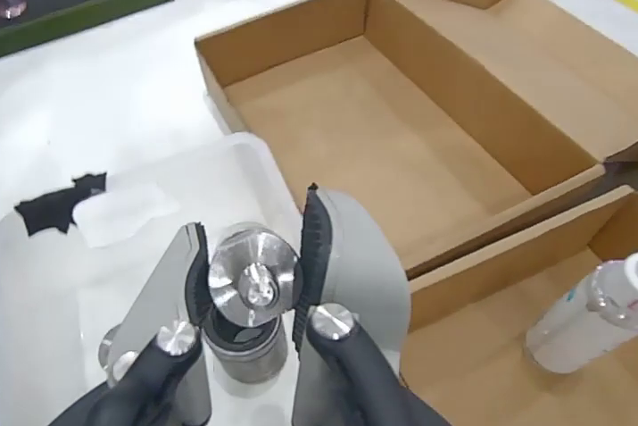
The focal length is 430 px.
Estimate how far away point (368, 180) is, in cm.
39.3
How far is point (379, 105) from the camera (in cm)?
44.1
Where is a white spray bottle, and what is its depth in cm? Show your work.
Location: (624, 296)
Edge pixels: (596, 268), (637, 334)
Size in the image = sqrt((637 - 596)^2 + (334 - 268)^2) = 78 px
Actual size ≈ 3.9 cm
Depth = focal length * actual size / size in the image = 430 * 3.9 / 78 = 21.5 cm
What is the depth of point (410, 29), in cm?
43.1
